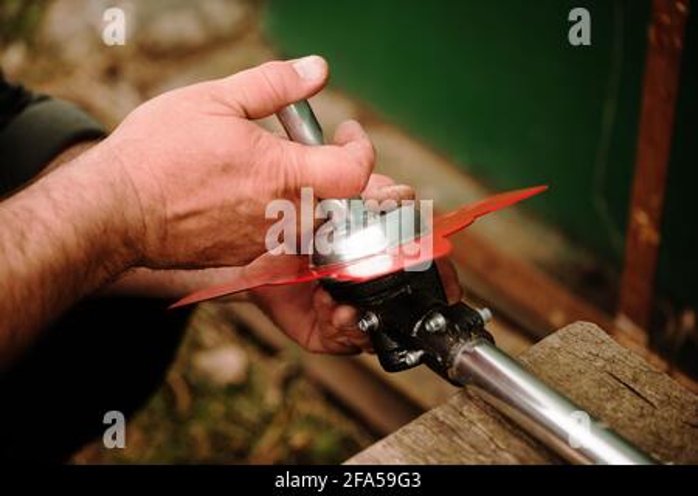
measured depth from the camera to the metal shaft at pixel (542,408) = 70 centimeters
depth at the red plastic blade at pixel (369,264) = 73 centimeters
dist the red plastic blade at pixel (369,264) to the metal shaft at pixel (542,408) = 13 centimeters
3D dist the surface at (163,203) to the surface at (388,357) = 18 centimeters
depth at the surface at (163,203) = 80 centimeters
